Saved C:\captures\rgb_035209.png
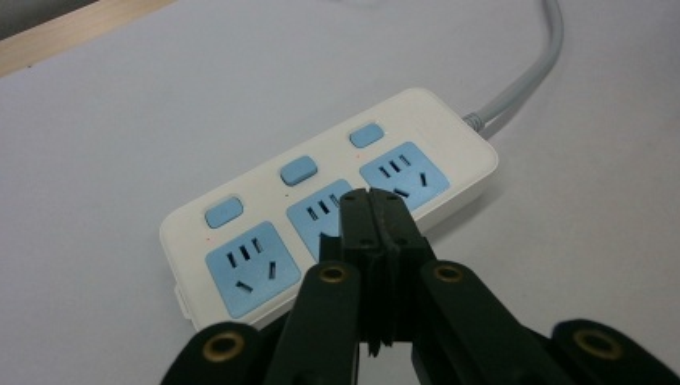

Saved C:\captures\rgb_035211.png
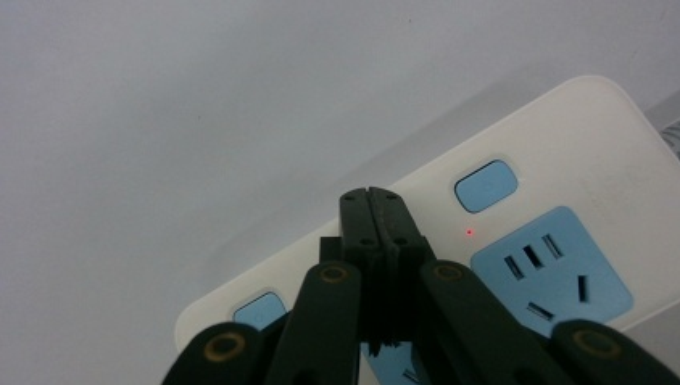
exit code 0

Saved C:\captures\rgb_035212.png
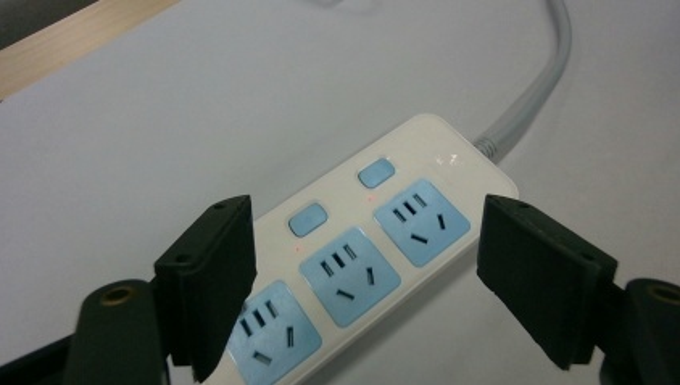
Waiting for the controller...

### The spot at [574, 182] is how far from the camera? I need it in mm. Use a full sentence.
The camera sees the spot at [574, 182] at a depth of 203mm.

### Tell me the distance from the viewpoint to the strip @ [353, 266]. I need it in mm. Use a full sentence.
The strip @ [353, 266] is at a depth of 156mm.

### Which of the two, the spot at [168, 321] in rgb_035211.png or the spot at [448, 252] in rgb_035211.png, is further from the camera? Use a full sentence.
From the camera's viewpoint, the farther of the spot at [168, 321] in rgb_035211.png and the spot at [448, 252] in rgb_035211.png is the spot at [168, 321] in rgb_035211.png.

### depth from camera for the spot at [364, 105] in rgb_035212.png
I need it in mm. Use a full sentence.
The camera is separated from the spot at [364, 105] in rgb_035212.png by 236mm.

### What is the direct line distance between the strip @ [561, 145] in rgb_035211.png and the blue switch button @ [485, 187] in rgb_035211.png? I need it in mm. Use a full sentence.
From the strip @ [561, 145] in rgb_035211.png to the blue switch button @ [485, 187] in rgb_035211.png it is 26mm.

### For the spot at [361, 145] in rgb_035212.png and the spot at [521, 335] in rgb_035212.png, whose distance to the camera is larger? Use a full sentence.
Given the spot at [361, 145] in rgb_035212.png and the spot at [521, 335] in rgb_035212.png, the farther one from the lens is the spot at [361, 145] in rgb_035212.png.

